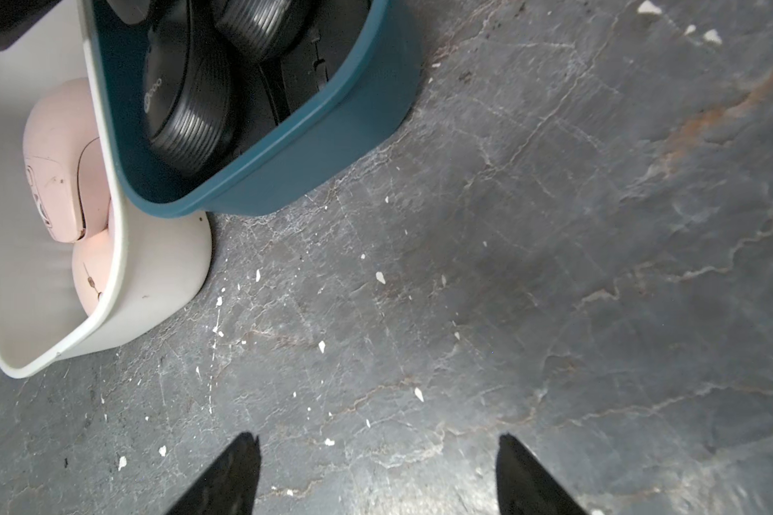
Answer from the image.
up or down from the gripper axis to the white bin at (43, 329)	Down.
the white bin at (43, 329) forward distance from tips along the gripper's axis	5.1 in.
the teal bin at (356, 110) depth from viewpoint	5.2 in.
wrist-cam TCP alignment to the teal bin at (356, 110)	0.4 in left / 3.0 in up.
